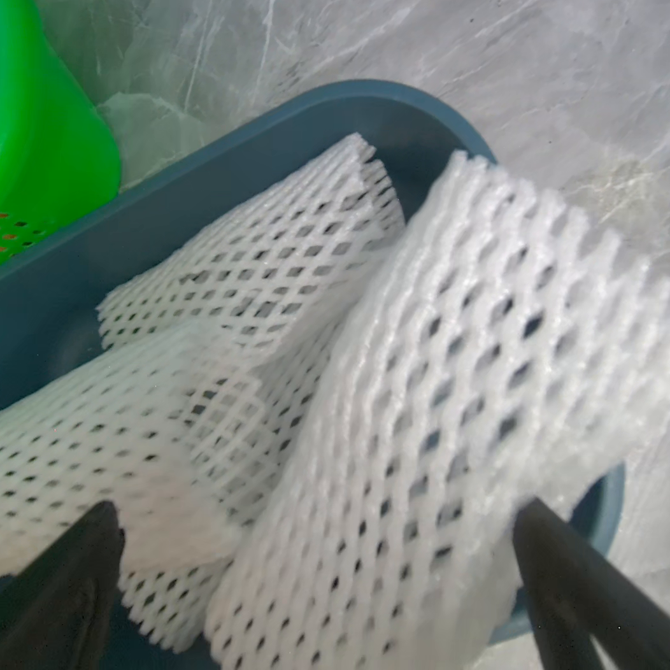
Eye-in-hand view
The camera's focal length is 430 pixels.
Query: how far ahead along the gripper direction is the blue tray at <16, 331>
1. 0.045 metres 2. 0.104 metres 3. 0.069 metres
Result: 2. 0.104 metres
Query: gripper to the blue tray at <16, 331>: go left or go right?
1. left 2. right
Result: 1. left
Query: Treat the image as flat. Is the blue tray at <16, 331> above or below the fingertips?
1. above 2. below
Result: 1. above
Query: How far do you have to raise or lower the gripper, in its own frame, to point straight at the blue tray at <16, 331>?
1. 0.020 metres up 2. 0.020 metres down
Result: 2. 0.020 metres down
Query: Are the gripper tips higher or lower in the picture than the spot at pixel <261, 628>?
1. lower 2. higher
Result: 2. higher
